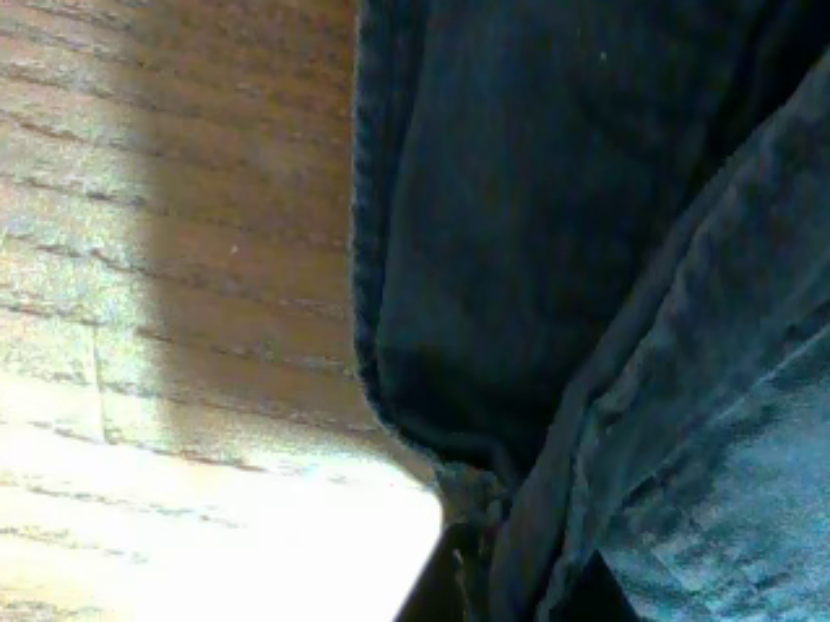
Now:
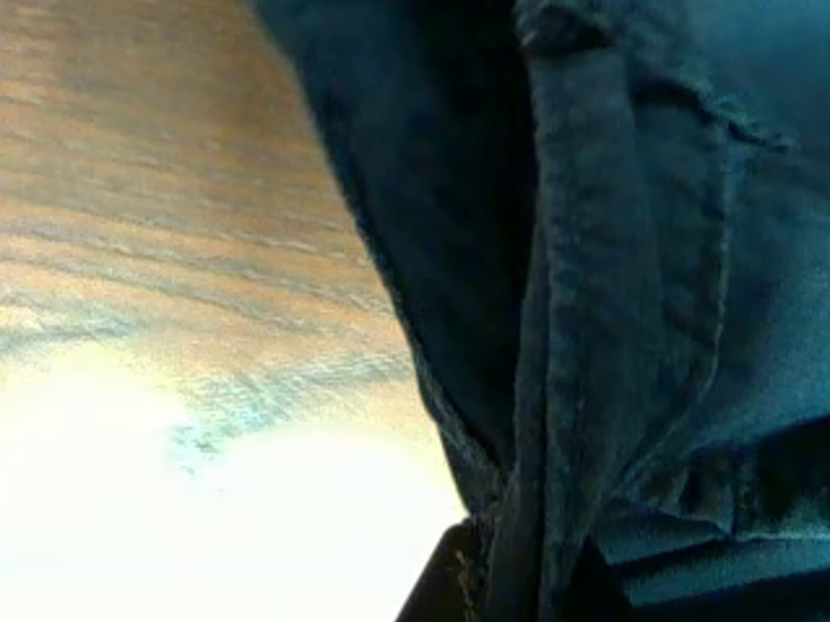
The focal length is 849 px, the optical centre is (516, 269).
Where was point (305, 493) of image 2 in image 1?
out of view
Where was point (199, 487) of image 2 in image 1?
out of view
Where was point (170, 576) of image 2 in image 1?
out of view
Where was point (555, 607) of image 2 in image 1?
on the gripper
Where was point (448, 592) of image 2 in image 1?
on the gripper
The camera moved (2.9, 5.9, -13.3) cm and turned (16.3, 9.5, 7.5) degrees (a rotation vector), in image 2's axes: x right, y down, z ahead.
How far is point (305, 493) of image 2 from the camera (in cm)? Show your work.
Match in image 1: out of view, so can't triangulate
Estimated depth ≈ 22.3 cm
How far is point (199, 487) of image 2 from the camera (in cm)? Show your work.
Match in image 1: out of view, so can't triangulate
Estimated depth ≈ 21.5 cm
